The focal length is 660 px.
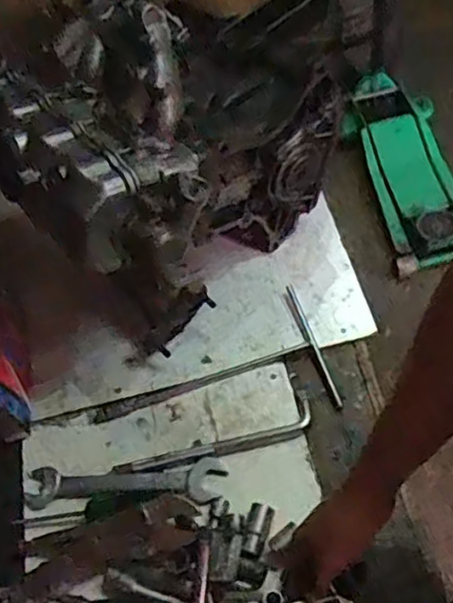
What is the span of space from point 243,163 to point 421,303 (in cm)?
100.6

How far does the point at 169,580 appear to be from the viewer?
28.84 inches

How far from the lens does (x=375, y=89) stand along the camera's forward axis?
6.508ft

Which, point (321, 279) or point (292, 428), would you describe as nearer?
point (292, 428)

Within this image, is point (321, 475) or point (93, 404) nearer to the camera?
point (321, 475)

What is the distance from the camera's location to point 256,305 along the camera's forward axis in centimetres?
95.2

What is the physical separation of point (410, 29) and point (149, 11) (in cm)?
149.2

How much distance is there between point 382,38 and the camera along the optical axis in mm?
1957

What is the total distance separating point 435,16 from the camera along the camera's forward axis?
2077 mm

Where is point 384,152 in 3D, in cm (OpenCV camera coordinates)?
(45.0, -42.3, 187.9)

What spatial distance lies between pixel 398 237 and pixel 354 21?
2.082ft

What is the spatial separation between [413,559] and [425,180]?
4.335 ft

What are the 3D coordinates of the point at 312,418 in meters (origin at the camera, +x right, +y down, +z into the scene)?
(0.109, 0.149, 0.835)

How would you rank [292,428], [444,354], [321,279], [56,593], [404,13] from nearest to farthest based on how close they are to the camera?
[444,354] < [56,593] < [292,428] < [321,279] < [404,13]

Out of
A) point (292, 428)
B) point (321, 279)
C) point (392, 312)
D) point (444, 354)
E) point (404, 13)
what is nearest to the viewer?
point (444, 354)

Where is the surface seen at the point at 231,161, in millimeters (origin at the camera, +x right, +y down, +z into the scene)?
(6, -170, 806)

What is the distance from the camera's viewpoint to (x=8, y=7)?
3.787 ft

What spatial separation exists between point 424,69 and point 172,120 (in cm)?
155.1

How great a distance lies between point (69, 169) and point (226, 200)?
8.37 inches

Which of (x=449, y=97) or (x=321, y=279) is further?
(x=449, y=97)

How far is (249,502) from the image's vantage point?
774 millimetres

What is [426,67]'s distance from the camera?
6.729 feet

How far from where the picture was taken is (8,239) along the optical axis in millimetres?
1066
